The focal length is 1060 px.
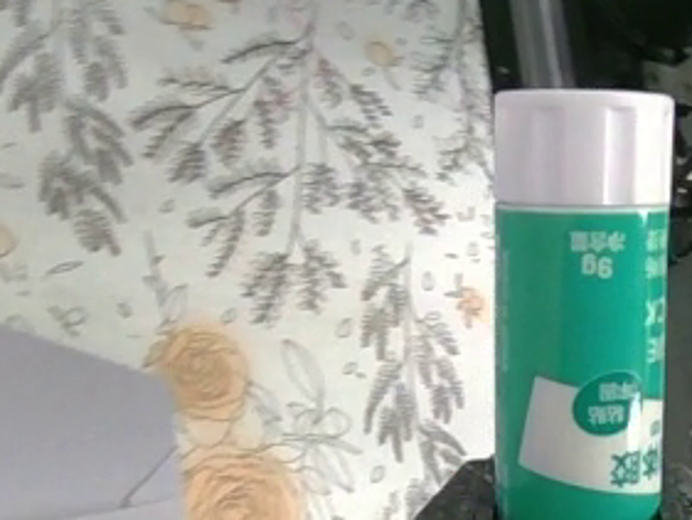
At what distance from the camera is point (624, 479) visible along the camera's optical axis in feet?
0.36

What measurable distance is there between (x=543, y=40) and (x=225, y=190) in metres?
0.15

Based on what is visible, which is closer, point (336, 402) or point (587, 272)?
point (587, 272)

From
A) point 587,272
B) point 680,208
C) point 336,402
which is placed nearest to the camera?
point 587,272

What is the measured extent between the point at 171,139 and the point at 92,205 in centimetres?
3.4

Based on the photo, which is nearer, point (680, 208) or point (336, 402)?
point (336, 402)

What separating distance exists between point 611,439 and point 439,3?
0.33 meters

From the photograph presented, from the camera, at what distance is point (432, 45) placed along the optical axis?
1.334 ft

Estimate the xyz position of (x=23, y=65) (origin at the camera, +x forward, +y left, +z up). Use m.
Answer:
(0.341, 0.089, 0.055)

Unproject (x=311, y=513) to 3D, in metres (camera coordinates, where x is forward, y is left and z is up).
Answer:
(0.320, 0.009, -0.076)

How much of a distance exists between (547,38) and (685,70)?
6.4 centimetres

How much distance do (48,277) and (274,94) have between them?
0.322ft

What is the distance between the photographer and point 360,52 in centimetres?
39.2

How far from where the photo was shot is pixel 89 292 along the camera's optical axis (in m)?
0.32

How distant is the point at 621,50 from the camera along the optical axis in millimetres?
430

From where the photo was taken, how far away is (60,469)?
11.71 inches

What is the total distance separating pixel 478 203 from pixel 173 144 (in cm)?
10.7

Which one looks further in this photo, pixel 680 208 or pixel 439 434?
pixel 680 208

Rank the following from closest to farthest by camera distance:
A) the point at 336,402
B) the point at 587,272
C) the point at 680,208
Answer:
the point at 587,272, the point at 336,402, the point at 680,208

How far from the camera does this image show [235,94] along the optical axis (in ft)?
1.20

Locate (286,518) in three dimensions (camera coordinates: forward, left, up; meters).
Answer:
(0.317, 0.016, -0.076)

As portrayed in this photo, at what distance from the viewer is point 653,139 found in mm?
109

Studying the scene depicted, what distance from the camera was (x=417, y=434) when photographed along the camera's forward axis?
34.3 centimetres
